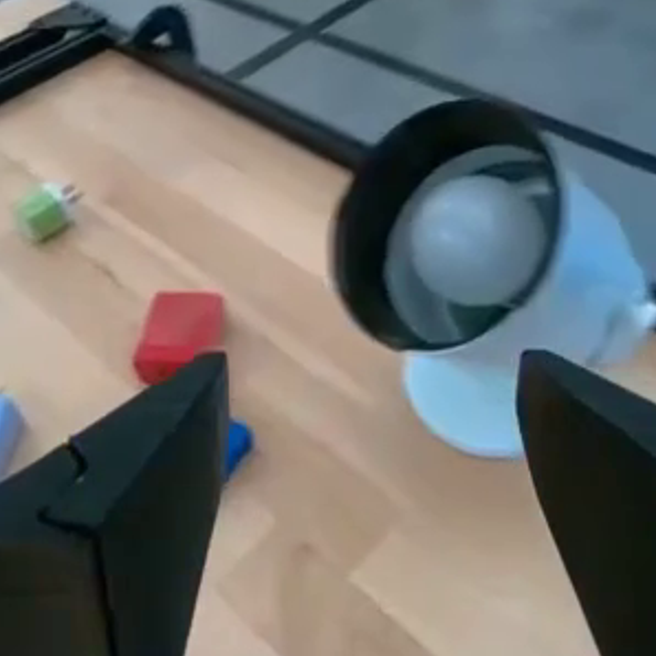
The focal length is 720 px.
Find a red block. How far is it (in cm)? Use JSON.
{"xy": [181, 335], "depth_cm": 43.4}
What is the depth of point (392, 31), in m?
2.386
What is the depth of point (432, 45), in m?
2.314
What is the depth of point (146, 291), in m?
0.498
